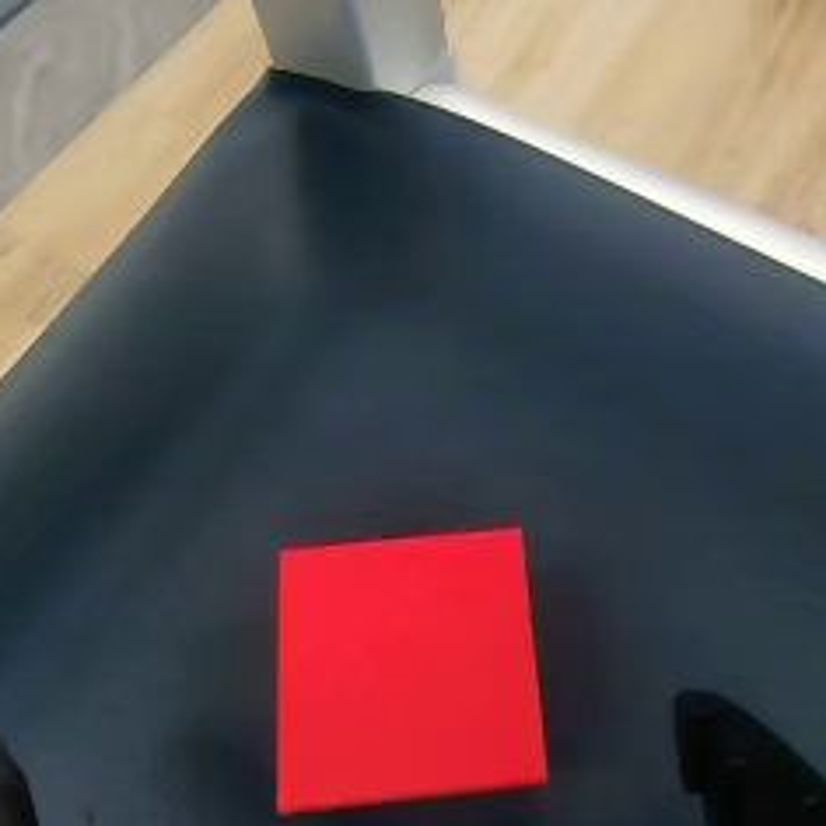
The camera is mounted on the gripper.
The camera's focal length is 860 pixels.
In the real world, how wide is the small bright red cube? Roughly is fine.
About 1 inch across.
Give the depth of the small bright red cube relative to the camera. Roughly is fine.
That's 4 inches.
